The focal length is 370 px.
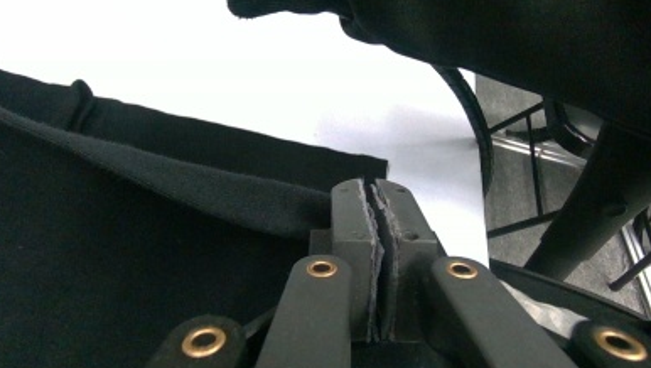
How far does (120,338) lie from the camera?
0.161 meters

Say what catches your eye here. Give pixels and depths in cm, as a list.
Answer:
- fabric [105,264]: 17.9 cm

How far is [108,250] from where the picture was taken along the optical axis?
18.4 cm

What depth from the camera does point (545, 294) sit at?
1.283 feet

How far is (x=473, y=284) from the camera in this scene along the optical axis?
68 mm

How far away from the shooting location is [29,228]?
18.5 centimetres

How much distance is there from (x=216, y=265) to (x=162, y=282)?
26 millimetres

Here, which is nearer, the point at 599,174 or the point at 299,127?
the point at 299,127

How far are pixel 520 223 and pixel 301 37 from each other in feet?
2.656

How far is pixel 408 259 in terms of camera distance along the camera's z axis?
0.269 feet

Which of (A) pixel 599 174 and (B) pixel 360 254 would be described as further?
(A) pixel 599 174

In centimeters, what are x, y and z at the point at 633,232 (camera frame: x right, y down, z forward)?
(103.6, 16.2, 119.1)

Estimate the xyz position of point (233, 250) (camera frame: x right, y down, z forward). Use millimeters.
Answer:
(-48, 35, 193)

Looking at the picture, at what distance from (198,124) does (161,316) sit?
124 millimetres

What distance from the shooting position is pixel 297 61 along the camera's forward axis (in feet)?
1.006

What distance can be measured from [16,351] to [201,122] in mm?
149

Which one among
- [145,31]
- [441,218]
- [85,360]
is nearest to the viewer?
[85,360]

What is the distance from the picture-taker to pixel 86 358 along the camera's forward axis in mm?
154
